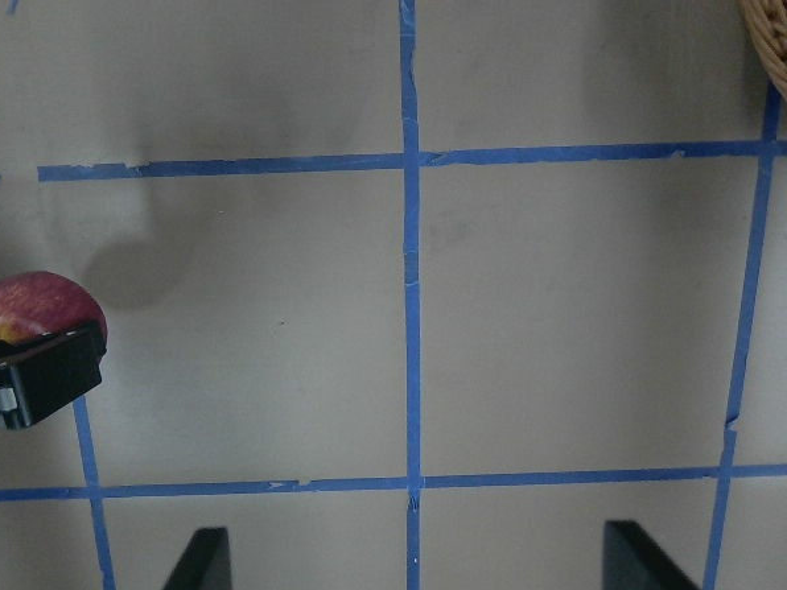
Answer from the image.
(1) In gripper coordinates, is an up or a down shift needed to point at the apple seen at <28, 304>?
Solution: Up.
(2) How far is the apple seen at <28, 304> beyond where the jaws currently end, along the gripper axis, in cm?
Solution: 17.7 cm.
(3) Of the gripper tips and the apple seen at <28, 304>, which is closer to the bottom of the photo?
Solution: The gripper tips.
